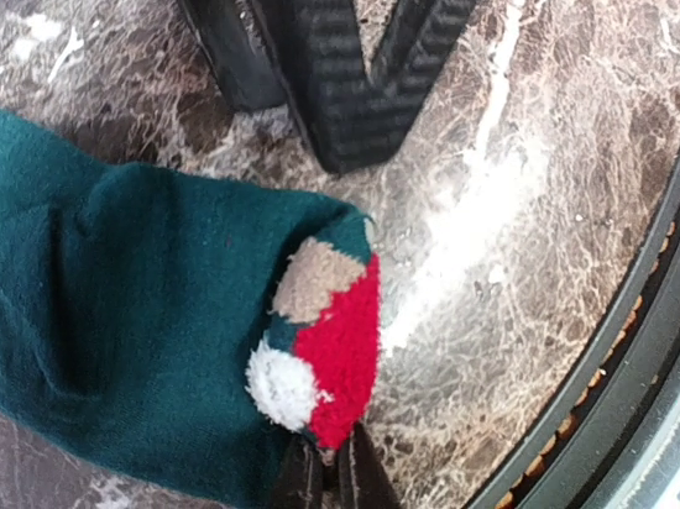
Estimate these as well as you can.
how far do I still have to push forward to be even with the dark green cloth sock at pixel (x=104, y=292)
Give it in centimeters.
1.5 cm
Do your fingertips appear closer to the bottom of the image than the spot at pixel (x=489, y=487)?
no
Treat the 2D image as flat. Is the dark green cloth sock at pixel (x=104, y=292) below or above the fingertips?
above
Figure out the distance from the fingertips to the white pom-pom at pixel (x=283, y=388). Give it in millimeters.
21 mm
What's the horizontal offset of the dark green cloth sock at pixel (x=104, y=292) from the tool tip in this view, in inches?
2.1 in to the left
